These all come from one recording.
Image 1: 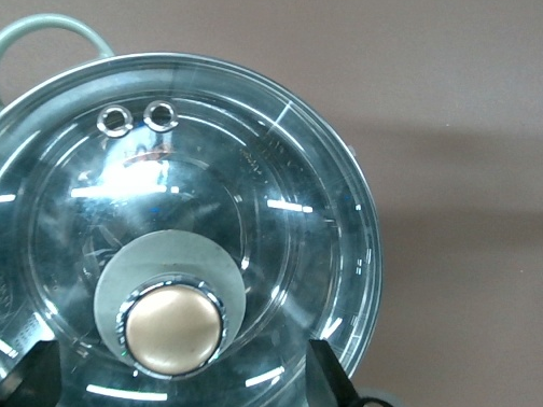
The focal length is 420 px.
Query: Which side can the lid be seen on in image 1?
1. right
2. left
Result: 2
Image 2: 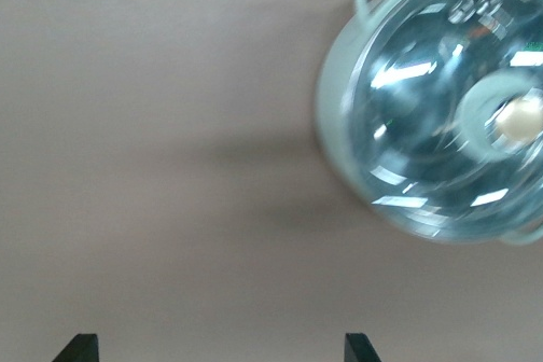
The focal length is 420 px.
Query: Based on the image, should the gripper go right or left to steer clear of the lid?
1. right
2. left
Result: 2
